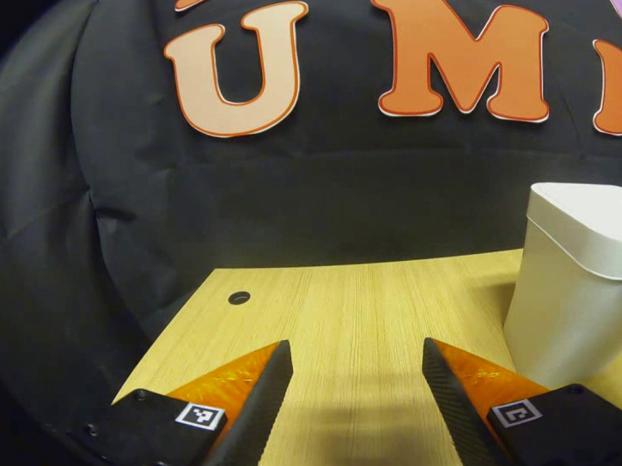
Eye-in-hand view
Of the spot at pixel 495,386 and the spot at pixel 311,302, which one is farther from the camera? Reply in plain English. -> It would be the spot at pixel 311,302.
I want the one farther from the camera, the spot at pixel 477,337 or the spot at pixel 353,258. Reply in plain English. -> The spot at pixel 353,258 is the more distant one.
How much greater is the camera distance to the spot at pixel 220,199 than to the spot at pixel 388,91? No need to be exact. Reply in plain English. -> The spot at pixel 220,199 sits 162mm further back.
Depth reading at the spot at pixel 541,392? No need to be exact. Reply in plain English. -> Estimated at 59mm.
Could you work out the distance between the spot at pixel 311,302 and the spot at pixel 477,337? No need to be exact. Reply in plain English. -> 335mm
